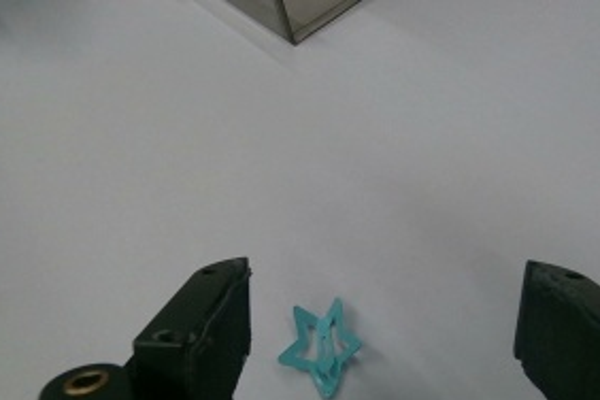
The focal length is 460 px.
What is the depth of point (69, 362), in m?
0.155
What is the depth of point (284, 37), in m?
0.233
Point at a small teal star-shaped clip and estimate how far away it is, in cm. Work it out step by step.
Position in the image: (324, 367)
Opposite edges: (305, 369), (339, 303)
Apparent size = √((339 − 305)² + (369 − 303)²) = 74 px
Actual size ≈ 2.3 cm
Distance from the camera = focal length × actual size ÷ apparent size = 460 × 2.3 ÷ 74 = 14.3 cm
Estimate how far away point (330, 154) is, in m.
0.186
